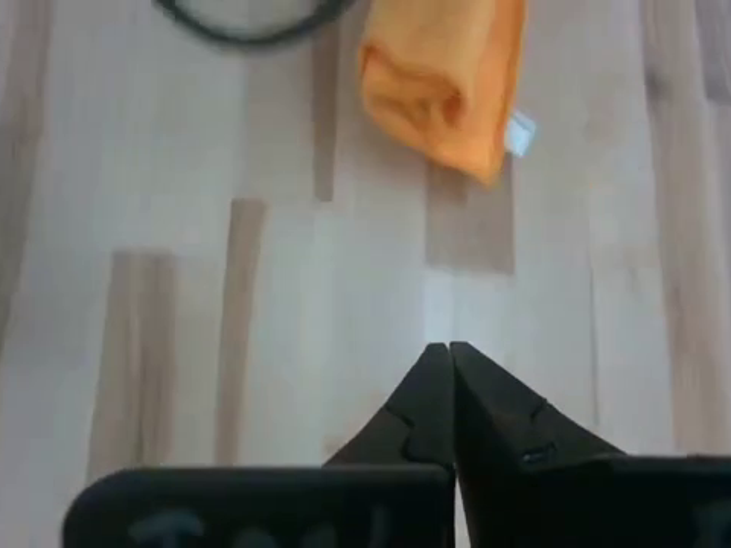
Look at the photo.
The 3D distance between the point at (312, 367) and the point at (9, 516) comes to eleven centimetres.
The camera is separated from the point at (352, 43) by twenty-four centimetres.
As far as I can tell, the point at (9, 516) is seventeen centimetres from the camera.
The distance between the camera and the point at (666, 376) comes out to twenty-four centimetres.
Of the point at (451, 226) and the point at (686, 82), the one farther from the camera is the point at (686, 82).
